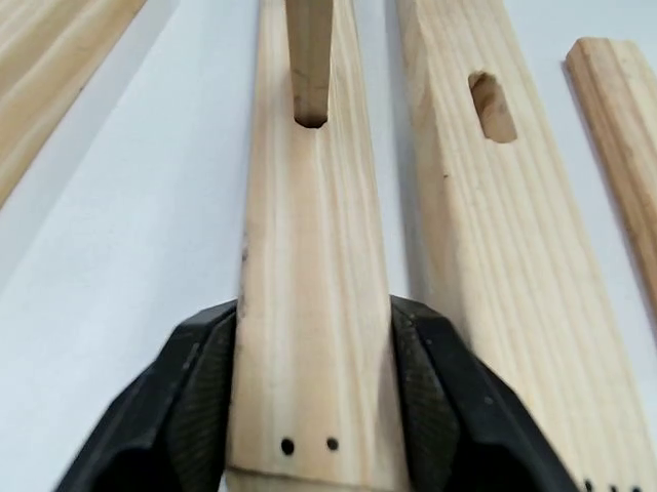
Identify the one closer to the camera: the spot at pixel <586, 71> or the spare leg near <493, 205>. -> the spare leg near <493, 205>
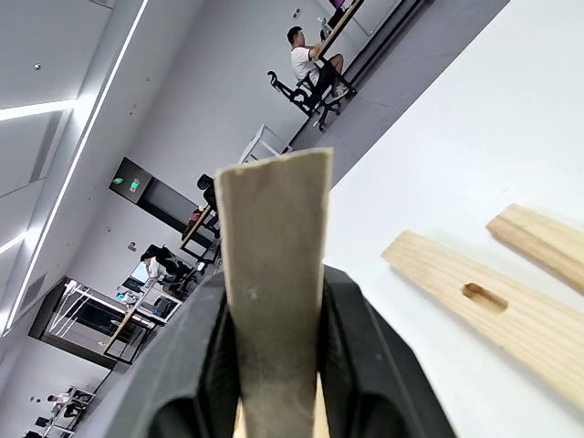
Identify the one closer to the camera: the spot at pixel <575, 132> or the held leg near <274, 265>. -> the held leg near <274, 265>
